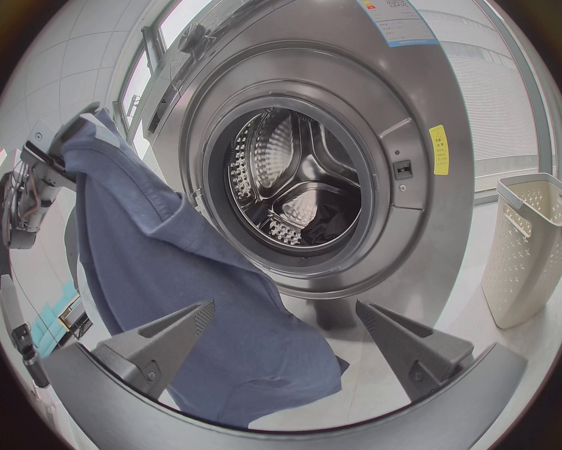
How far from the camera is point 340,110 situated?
140mm

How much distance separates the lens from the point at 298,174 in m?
0.488

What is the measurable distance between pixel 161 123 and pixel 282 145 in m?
0.356

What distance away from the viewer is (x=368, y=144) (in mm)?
146

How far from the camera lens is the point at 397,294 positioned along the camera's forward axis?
0.702 feet

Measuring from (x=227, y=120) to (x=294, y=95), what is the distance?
108 millimetres

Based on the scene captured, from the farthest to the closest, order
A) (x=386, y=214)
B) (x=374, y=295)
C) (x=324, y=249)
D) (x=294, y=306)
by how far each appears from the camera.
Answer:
1. (x=294, y=306)
2. (x=324, y=249)
3. (x=374, y=295)
4. (x=386, y=214)

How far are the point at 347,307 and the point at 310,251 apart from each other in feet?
0.481

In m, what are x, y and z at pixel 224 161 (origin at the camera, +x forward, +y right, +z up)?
(0.298, -0.122, 0.134)

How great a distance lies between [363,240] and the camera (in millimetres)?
203

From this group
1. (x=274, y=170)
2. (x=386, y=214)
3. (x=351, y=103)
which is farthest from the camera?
(x=274, y=170)

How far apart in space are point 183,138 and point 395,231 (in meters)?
0.402

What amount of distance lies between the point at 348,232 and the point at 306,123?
1.114ft

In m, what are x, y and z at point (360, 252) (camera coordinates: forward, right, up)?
(0.215, 0.121, -0.044)

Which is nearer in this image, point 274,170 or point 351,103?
point 351,103

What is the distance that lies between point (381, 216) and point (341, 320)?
282 mm

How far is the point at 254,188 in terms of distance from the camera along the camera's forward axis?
60.0cm

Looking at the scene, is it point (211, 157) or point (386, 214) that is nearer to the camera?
point (386, 214)

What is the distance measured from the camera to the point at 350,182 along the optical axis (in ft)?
1.408

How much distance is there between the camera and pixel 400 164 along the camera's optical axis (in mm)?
138

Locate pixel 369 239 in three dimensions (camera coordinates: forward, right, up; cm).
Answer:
(19.8, 12.6, -2.2)

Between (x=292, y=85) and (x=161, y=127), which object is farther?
(x=161, y=127)

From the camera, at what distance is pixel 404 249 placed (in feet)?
0.584
